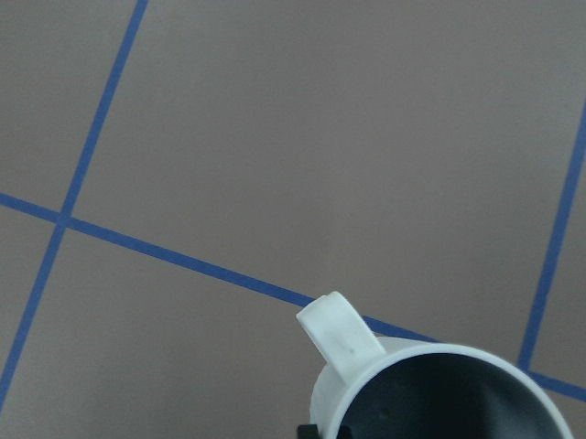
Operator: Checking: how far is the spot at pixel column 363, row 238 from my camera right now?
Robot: Its depth is about 34.9 cm.
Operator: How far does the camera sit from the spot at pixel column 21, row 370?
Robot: I'd estimate 35.3 cm.
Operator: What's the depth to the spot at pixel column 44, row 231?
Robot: Approximately 36.4 cm.
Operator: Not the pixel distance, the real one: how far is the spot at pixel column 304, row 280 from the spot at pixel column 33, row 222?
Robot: Close to 23.8 cm.
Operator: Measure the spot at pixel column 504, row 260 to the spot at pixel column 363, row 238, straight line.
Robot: It comes to 11.3 cm.
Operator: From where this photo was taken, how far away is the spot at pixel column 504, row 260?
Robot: Estimated at 34.1 cm.
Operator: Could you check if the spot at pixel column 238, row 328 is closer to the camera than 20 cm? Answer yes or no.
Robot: No
